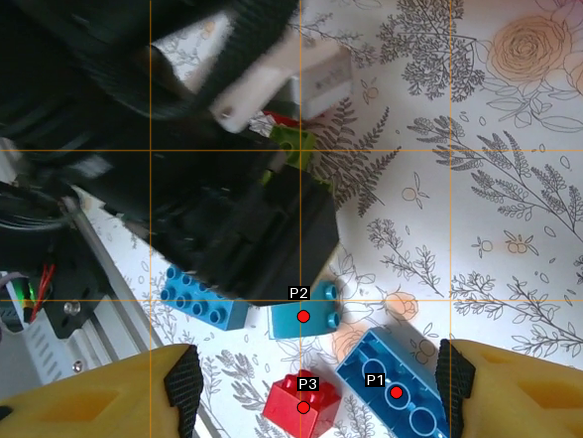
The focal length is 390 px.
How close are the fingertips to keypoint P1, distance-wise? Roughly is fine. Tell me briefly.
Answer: 125 millimeters.
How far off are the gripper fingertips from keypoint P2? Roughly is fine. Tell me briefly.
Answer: Close to 130 millimeters.
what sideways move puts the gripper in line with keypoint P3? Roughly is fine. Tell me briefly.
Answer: About 6 millimeters left.
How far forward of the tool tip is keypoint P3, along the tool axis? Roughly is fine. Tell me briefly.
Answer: Approx. 72 millimeters.
